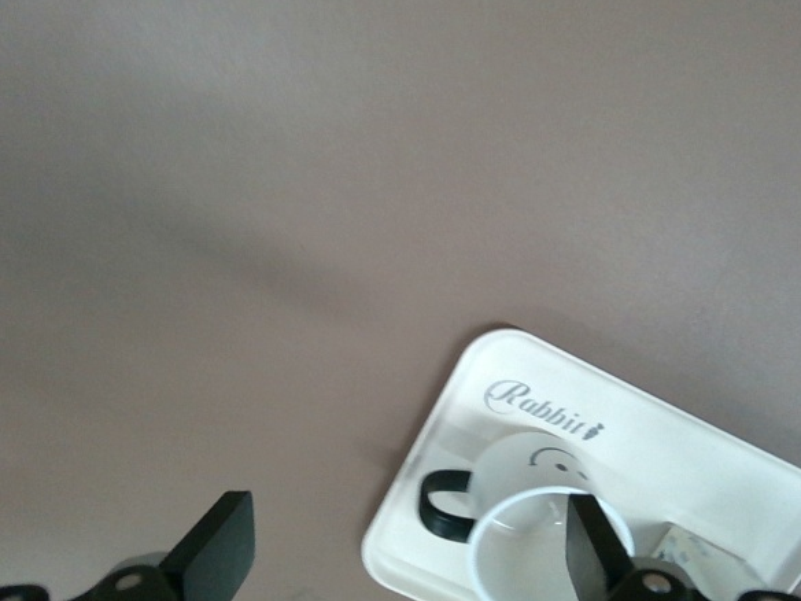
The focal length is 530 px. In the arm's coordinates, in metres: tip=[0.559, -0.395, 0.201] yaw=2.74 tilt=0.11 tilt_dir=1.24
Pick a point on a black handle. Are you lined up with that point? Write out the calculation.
Black handle: at (453, 527)
Going straight down, the gripper lands at: (426, 351)
Error right in the image ≈ 0.015 m
Error up in the image ≈ -0.090 m
Image right, in the arm's axes = (cos(yaw), sin(yaw)) = (cos(2.74), sin(2.74)) = (-0.920, 0.391)
Image up, in the arm's axes = (-sin(yaw), cos(yaw)) = (-0.391, -0.920)
Move = error right * image right + error up * image up = 0.015 * (-0.920, 0.391) + (-0.090) * (-0.391, -0.920) = (0.021, 0.089) m
Target = tip + move = (0.559, -0.395) + (0.021, 0.089) = (0.580, -0.306) m
Distance to move = sqrt(0.021^2 + 0.089^2) = 0.091 m
Lined up (within 0.02 m)? 0.091 >= 0.02, so no
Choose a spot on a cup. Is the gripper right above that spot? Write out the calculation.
Cup: at (519, 483)
Going straight down, the gripper lands at: (426, 351)
Error right in the image ≈ 0.054 m
Error up in the image ≈ -0.061 m
Image right, in the arm's axes = (cos(yaw), sin(yaw)) = (cos(2.74), sin(2.74)) = (-0.920, 0.391)
Image up, in the arm's axes = (-sin(yaw), cos(yaw)) = (-0.391, -0.920)
Move = error right * image right + error up * image up = 0.054 * (-0.920, 0.391) + (-0.061) * (-0.391, -0.920) = (-0.026, 0.077) m
Target = tip + move = (0.559, -0.395) + (-0.026, 0.077) = (0.533, -0.318) m
Distance to move = sqrt((-0.026)^2 + 0.077^2) = 0.081 m
Lined up (within 0.02 m)? 0.081 >= 0.02, so no
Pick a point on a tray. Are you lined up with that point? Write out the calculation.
Tray: at (672, 469)
Going straight down, the gripper lands at: (426, 351)
Error right in the image ≈ 0.177 m
Error up in the image ≈ -0.092 m
Image right, in the arm's axes = (cos(yaw), sin(yaw)) = (cos(2.74), sin(2.74)) = (-0.920, 0.391)
Image up, in the arm's axes = (-sin(yaw), cos(yaw)) = (-0.391, -0.920)
Move = error right * image right + error up * image up = 0.177 * (-0.920, 0.391) + (-0.092) * (-0.391, -0.920) = (-0.127, 0.154) m
Target = tip + move = (0.559, -0.395) + (-0.127, 0.154) = (0.432, -0.241) m
Distance to move = sqrt((-0.127)^2 + 0.154^2) = 0.200 m
Lined up (within 0.02 m)? 0.200 >= 0.02, so no
